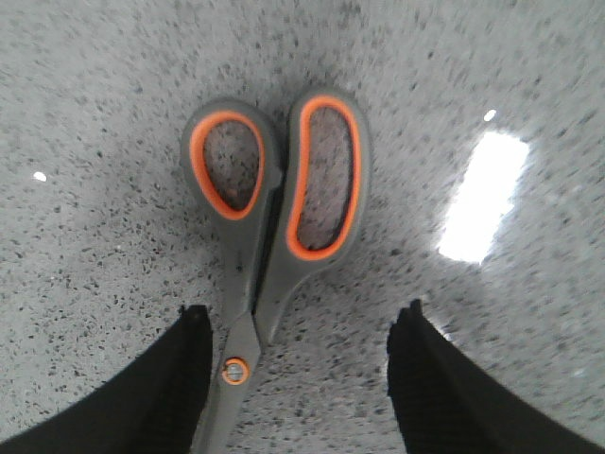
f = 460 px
Which side of the fingers is the scissors near (284, 199) on, and how far over? Answer in a sentence. Answer: The TCP must translate sideways to align with the scissors near (284, 199), by 0.6 centimeters to the left.
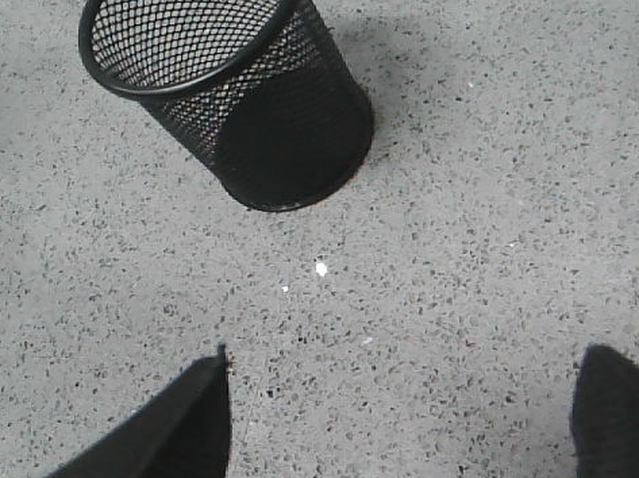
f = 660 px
Which side of the fingers is the bucket near (227, 61) on, and how far over? Answer in a sentence. Answer: The TCP must translate sideways to align with the bucket near (227, 61), by 5.9 centimeters to the left.
